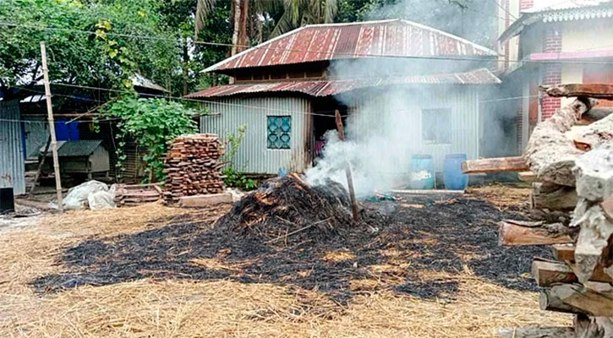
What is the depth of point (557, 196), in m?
1.700
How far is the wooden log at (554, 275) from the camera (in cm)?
201.4
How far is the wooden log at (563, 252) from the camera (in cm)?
175.4
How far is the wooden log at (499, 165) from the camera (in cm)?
202.7
